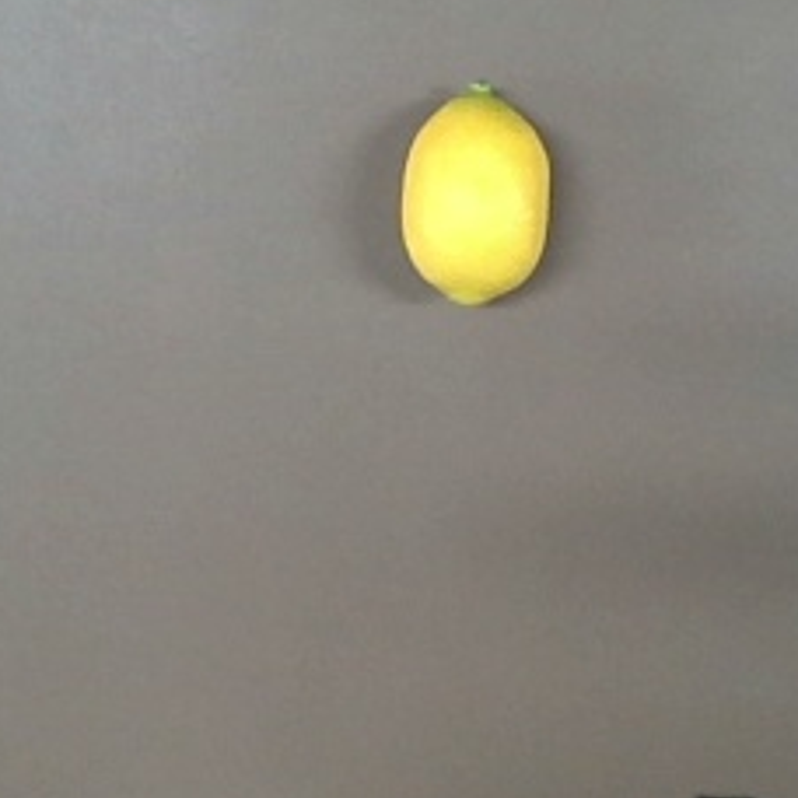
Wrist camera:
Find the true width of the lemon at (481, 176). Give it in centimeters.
5.9 cm.
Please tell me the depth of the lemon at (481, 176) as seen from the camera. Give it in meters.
0.552 m.
